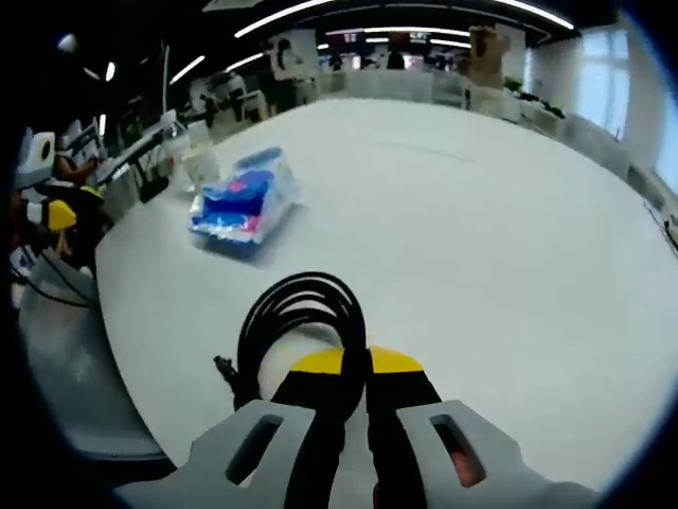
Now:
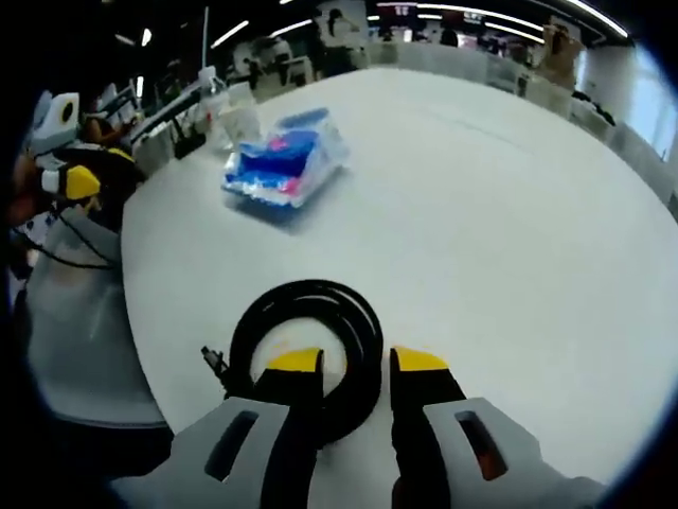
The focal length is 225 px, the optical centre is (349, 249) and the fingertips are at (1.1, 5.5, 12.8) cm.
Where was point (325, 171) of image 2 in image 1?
[281, 208]
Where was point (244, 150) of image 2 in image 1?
[206, 193]
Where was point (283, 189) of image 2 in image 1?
[245, 228]
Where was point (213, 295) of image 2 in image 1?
[193, 328]
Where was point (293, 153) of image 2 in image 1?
[251, 193]
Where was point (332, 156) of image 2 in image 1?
[286, 195]
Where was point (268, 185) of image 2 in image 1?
[231, 225]
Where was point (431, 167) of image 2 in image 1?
[379, 192]
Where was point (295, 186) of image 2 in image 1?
[255, 224]
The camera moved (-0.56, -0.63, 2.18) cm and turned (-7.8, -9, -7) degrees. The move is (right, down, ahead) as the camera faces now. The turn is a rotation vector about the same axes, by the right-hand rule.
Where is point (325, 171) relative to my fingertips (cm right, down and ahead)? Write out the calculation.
In image 1: (281, 208)
Lens distortion: small
With the camera's turn undone = (281, 208) rotated by (7.8, 9, 7) degrees = (324, 171)
Shift in x = 324 - 325 = -1 px, too small to triangulate
Depth by eye ≈ 21.2 cm
Right of the camera ≈ -2.3 cm
Down from the camera ≈ -7.7 cm
From the fingertips = (right, down, depth) - fingertips = (-2.3, -7.7, 21.2) - (1.1, 5.5, 12.8) = (-3.4, -13.2, 8.4) cm
Is that point where the fingertips would close? no
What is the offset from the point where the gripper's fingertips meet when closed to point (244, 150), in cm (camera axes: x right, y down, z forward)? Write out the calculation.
In image 1: (206, 193)
Lens distortion: too large to triangulate
Depth by eye ≈ 23.8 cm
Right of the camera ≈ -13.0 cm
Down from the camera ≈ -12.3 cm
From the fingertips = (right, down, depth) - fingertips = (-13.0, -12.3, 23.8) - (1.1, 5.5, 12.8) = (-14.1, -17.8, 11.0) cm
Is that point where the fingertips would close? no
